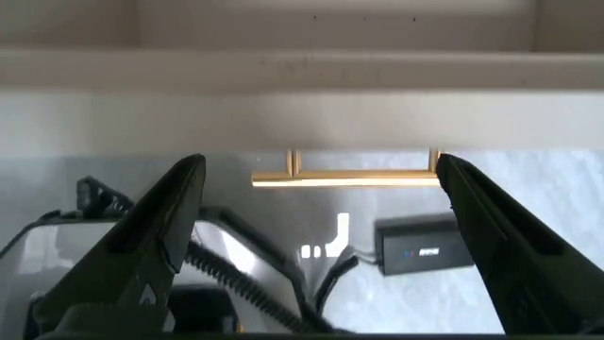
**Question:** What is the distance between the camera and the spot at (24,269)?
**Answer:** Approximately 386 millimetres.

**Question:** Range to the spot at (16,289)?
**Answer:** Roughly 378 millimetres.

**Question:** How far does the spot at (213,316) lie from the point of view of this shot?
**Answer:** It's 433 millimetres away.

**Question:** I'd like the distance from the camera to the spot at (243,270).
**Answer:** 417 millimetres, roughly.

